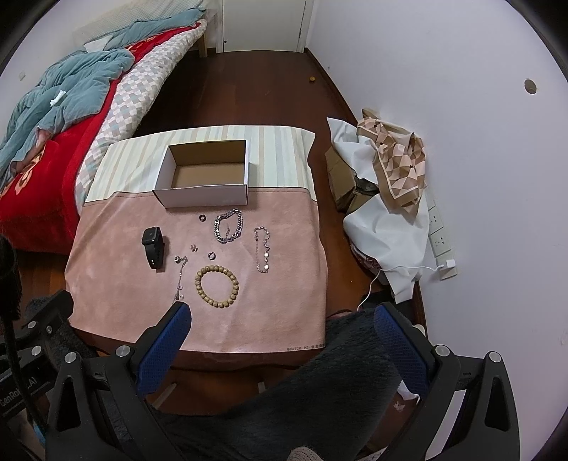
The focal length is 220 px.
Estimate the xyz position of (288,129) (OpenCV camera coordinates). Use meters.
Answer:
(0.016, -0.301, 0.536)

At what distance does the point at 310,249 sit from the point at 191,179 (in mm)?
298

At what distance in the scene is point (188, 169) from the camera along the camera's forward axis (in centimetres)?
45.3

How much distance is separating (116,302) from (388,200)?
880mm

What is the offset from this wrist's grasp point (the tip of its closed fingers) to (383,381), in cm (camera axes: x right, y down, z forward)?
(13.3, 14.9, 9.5)

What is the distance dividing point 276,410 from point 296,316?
0.17 m

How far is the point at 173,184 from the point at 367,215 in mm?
689

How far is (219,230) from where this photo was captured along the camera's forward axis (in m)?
0.41

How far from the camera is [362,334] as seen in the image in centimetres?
29.9

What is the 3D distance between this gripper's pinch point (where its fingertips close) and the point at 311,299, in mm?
265

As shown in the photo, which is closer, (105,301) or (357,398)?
(357,398)

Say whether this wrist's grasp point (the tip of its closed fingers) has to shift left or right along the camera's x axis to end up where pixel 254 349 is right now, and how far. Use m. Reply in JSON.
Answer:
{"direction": "left", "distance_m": 0.048}

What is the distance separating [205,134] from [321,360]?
1.857ft

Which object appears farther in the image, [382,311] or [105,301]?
[105,301]

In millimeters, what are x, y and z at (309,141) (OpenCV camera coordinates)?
(76, -284, 575)

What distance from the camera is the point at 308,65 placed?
5.180 feet

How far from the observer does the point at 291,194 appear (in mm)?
457

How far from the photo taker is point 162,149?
46.1 cm

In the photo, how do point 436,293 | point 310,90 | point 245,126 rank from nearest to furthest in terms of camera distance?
point 245,126
point 436,293
point 310,90

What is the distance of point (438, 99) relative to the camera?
0.51m

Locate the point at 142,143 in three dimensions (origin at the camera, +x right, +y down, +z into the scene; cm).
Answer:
(-39.0, -27.2, 47.6)

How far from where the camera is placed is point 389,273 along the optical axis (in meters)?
0.70

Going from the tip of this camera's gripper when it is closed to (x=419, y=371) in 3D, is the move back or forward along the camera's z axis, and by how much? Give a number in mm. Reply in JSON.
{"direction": "back", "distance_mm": 70}

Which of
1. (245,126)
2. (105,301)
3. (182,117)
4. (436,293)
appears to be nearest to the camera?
(105,301)

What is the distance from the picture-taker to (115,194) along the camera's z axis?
1.295 feet

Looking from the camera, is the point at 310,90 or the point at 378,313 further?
the point at 310,90

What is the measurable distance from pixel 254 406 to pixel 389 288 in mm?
786
